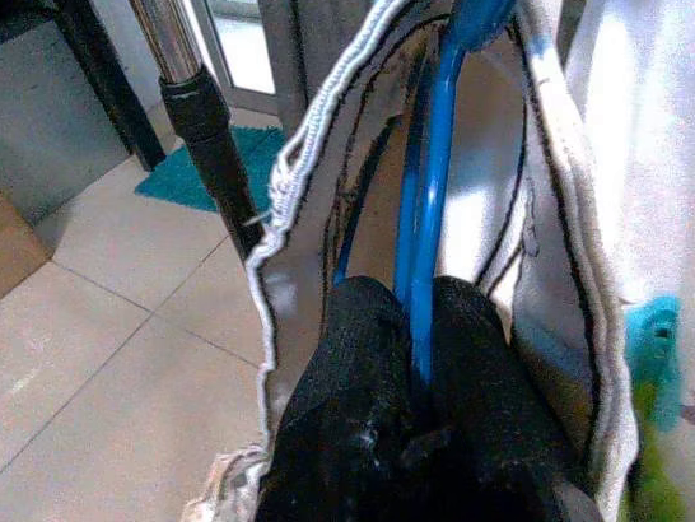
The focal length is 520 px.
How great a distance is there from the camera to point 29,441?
922 millimetres

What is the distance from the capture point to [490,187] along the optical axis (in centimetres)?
10.5

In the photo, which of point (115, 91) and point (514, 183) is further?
point (115, 91)

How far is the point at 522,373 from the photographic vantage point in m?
0.07

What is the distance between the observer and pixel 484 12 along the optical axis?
0.06 m

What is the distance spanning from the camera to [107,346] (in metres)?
1.02

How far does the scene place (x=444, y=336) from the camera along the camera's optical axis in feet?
0.24

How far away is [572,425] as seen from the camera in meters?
0.07

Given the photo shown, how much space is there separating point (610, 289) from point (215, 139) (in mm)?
257

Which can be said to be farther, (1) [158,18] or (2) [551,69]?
(1) [158,18]

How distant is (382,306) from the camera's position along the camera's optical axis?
3.16 inches

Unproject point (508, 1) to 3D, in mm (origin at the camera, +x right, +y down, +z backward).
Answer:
(19, -31, -59)

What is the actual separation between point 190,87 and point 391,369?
0.24m

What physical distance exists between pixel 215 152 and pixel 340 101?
22.0 cm

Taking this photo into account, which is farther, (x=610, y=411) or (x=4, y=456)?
(x=4, y=456)

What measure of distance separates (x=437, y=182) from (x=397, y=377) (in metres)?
0.03

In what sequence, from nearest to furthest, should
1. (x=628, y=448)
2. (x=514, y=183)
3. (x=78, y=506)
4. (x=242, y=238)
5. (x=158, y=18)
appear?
(x=628, y=448), (x=514, y=183), (x=158, y=18), (x=242, y=238), (x=78, y=506)

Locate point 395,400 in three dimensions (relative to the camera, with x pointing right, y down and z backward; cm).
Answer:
(0.6, 1.7, -6.2)

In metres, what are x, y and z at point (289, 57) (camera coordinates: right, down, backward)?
(-0.117, -0.412, -1.023)

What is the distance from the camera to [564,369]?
71mm

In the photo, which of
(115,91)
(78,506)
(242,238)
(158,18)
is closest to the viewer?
(158,18)

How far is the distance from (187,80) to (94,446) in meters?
0.84

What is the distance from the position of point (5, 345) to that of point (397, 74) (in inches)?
48.31
